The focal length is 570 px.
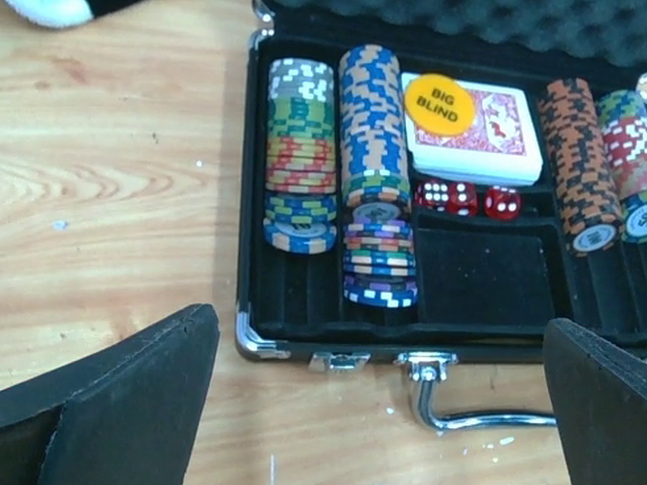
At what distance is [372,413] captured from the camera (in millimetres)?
306

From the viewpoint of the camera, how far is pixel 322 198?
1.049 ft

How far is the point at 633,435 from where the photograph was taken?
0.295 feet

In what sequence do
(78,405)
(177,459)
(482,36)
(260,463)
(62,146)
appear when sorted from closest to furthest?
(78,405) < (177,459) < (260,463) < (62,146) < (482,36)

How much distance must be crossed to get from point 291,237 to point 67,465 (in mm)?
220

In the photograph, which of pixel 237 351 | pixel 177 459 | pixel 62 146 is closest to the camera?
pixel 177 459

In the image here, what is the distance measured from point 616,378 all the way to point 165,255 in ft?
0.88

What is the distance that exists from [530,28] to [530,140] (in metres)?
0.08

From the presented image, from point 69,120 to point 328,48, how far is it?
161mm

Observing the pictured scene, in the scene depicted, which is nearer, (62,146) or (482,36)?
(62,146)

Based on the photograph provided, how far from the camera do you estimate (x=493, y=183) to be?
36.5cm

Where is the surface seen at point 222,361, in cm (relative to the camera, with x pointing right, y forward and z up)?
(-5.2, 30.5, -6.3)

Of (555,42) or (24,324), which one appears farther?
(555,42)

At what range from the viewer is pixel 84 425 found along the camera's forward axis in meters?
0.09

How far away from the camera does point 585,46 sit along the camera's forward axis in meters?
0.39

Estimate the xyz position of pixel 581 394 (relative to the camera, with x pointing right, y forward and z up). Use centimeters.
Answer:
(5.5, 11.5, -3.2)

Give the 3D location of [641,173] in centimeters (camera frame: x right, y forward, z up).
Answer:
(21.1, 35.9, 4.6)

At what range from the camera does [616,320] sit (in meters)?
0.35

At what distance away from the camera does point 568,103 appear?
37.4 centimetres

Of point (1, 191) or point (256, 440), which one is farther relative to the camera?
point (1, 191)

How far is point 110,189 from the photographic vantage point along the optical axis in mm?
337

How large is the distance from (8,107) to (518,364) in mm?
333

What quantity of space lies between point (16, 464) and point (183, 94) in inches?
12.98
